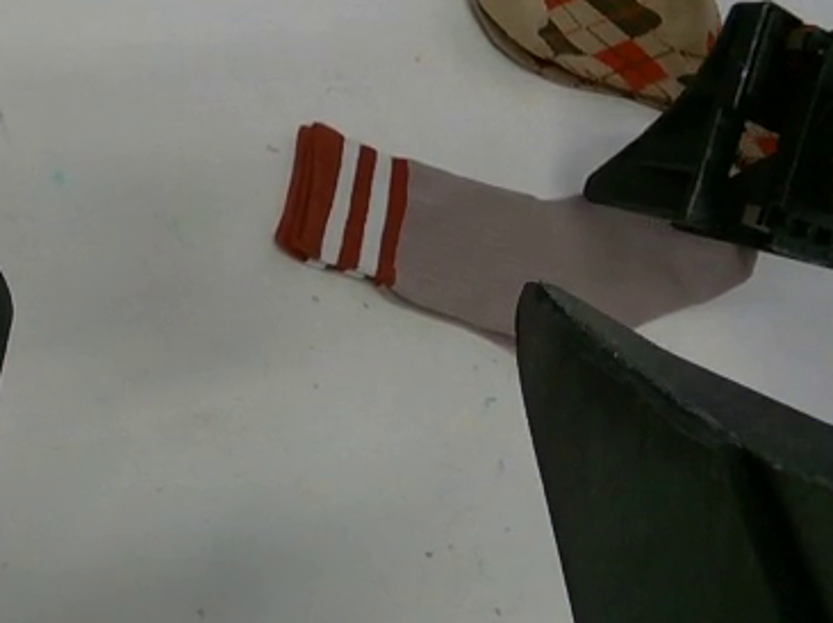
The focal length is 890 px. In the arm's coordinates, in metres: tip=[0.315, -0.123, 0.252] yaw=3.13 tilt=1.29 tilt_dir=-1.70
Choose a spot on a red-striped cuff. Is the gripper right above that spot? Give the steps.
Red-striped cuff: at (340, 221)
Where the gripper would land: (48, 442)
Gap right in the picture ≈ 0.125 m
Gap up in the picture ≈ 0.110 m
Picture right, in the arm's axes = (cos(yaw), sin(yaw)) = (cos(3.13), sin(3.13)) = (-1.000, 0.012)
Picture up, in the arm's axes = (-sin(yaw), cos(yaw)) = (-0.012, -1.000)
Move = gap right × picture right + gap up × picture up = 0.125 × (-1.000, 0.012) + 0.110 × (-0.012, -1.000) = (-0.126, -0.108) m
Goal = tip + move = (0.315, -0.123) + (-0.126, -0.108) = (0.189, -0.231) m
Length of the move = √((-0.126)² + (-0.108)²) = 0.166 m
Lined up (within 0.02 m)? 0.166 ≥ 0.02, so no
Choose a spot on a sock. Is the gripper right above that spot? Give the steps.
Sock: at (447, 242)
Where the gripper would land: (48, 442)
Gap right in the picture ≈ 0.185 m
Gap up in the picture ≈ 0.109 m
Picture right, in the arm's axes = (cos(yaw), sin(yaw)) = (cos(3.13), sin(3.13)) = (-1.000, 0.012)
Picture up, in the arm's axes = (-sin(yaw), cos(yaw)) = (-0.012, -1.000)
Move = gap right × picture right + gap up × picture up = 0.185 × (-1.000, 0.012) + 0.109 × (-0.012, -1.000) = (-0.186, -0.107) m
Goal = tip + move = (0.315, -0.123) + (-0.186, -0.107) = (0.129, -0.230) m
Length of the move = √((-0.186)² + (-0.107)²) = 0.215 m
Lined up (within 0.02 m)? 0.215 ≥ 0.02, so no
